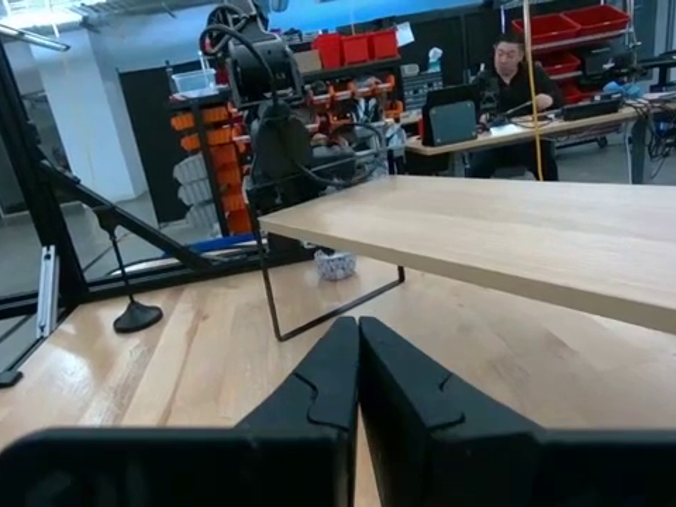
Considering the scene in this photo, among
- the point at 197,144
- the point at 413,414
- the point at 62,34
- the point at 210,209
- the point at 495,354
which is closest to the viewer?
the point at 413,414

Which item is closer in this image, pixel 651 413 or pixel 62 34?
pixel 651 413

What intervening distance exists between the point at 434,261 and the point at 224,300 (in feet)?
1.45

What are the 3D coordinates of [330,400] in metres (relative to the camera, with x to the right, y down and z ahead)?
(-0.001, 0.021, 0.065)

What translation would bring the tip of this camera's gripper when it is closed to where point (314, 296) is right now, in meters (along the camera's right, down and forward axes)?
(-0.036, 0.039, 0.514)

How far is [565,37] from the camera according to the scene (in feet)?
12.48

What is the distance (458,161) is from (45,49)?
3920 millimetres

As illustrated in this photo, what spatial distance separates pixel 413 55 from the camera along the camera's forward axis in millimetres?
4347

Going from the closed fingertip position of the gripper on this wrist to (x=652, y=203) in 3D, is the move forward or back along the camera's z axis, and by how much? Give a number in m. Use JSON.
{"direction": "forward", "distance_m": 0.206}

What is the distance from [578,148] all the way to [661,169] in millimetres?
1131

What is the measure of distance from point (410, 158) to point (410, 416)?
2.54 meters

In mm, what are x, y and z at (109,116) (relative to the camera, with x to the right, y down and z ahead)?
(-2202, -1320, 4235)

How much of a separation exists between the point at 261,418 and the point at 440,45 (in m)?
4.82

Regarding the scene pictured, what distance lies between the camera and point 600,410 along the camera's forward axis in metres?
0.35

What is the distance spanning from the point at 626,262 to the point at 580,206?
110 millimetres

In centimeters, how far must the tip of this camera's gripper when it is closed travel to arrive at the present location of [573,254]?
19.4

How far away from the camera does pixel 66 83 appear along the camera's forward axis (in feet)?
13.50

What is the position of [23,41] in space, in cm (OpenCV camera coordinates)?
(-288.3, -194.3, 396.7)

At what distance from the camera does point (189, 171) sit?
279.7 centimetres

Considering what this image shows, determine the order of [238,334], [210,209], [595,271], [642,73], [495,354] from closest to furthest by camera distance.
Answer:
[595,271] < [495,354] < [238,334] < [210,209] < [642,73]

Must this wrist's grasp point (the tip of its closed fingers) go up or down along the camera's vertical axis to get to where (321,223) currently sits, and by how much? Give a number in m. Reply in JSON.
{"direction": "up", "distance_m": 0.046}

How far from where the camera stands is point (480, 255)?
276 mm

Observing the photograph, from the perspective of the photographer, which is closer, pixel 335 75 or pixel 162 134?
pixel 335 75

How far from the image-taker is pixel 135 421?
0.41 metres

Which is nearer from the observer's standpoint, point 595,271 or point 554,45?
point 595,271

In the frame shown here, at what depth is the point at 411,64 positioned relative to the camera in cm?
436.7

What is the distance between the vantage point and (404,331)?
0.50 metres
